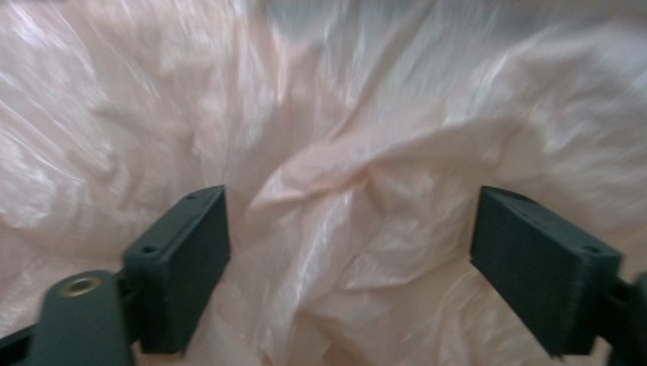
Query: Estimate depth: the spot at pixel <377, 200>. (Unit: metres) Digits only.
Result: 0.098
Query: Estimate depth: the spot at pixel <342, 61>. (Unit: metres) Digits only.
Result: 0.108
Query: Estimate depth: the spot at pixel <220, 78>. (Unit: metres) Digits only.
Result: 0.113
